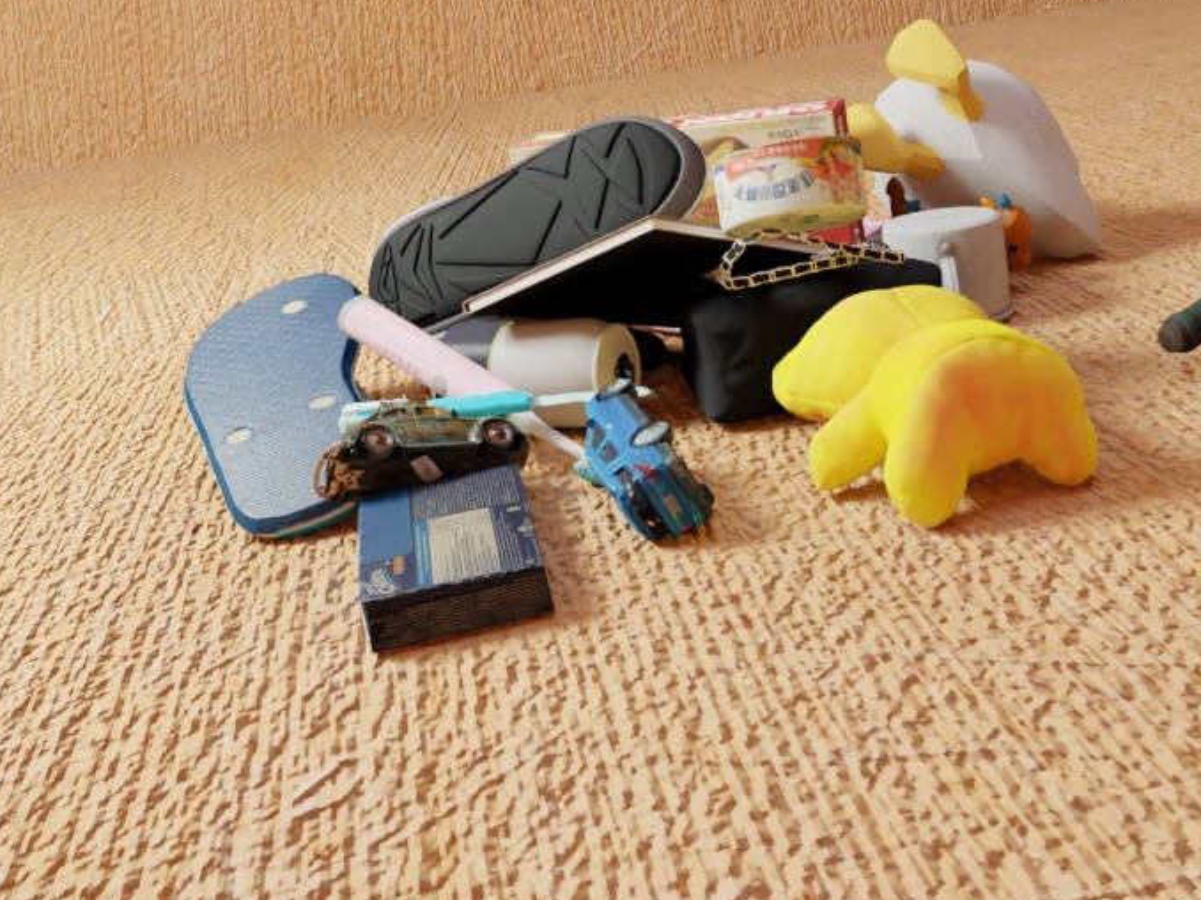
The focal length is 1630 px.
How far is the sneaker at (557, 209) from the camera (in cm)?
105.6
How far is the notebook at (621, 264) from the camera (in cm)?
99.7
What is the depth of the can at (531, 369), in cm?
96.7
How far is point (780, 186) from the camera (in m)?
0.900
